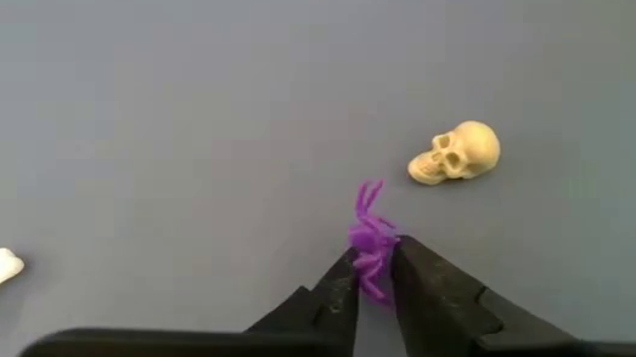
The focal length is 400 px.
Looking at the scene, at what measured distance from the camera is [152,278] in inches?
3.88

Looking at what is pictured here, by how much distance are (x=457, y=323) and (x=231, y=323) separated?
2.16 inches

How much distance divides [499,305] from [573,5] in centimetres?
9.6

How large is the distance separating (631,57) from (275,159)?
0.332 ft

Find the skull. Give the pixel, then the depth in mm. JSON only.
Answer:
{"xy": [461, 156], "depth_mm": 91}

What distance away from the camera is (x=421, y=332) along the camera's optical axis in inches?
3.08

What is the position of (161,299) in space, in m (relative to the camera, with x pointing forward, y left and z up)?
(0.097, 0.038, -0.030)

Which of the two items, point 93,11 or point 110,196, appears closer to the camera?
point 110,196

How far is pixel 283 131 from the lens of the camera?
0.108 m

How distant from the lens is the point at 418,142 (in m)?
0.103

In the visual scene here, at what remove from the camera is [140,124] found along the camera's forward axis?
113 millimetres

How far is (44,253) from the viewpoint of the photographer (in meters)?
0.104

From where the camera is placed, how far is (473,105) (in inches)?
4.12

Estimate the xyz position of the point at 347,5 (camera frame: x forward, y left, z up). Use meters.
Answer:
(0.119, -0.009, 0.052)

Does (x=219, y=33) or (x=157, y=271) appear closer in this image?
(x=157, y=271)

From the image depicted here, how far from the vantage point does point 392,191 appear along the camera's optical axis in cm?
9.9

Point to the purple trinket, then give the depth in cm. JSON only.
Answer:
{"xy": [371, 238], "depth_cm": 9.5}
